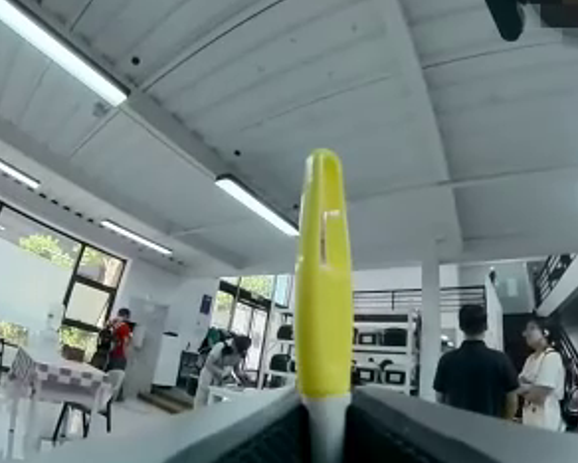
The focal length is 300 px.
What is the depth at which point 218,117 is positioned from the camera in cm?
239.8

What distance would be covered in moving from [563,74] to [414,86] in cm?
105.1

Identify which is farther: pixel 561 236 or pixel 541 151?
pixel 561 236

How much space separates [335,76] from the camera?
1.86 metres

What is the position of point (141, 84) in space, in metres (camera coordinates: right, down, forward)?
(-1.180, -1.160, 2.146)

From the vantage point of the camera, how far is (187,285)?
5.67 metres

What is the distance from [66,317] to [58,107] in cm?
376.9

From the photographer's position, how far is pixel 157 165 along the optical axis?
122.96 inches

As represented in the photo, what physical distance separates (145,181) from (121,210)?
741mm

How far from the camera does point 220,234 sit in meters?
4.56

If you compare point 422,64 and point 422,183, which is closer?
point 422,64

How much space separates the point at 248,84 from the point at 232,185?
34.75 inches

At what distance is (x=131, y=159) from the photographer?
3.09 metres

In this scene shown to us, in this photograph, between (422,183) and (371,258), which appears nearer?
(422,183)

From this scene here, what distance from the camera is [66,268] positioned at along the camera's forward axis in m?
4.69

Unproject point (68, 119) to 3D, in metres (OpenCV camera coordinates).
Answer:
(-2.221, -1.114, 2.587)

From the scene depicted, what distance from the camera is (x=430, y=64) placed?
1609 millimetres

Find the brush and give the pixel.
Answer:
[323,270]
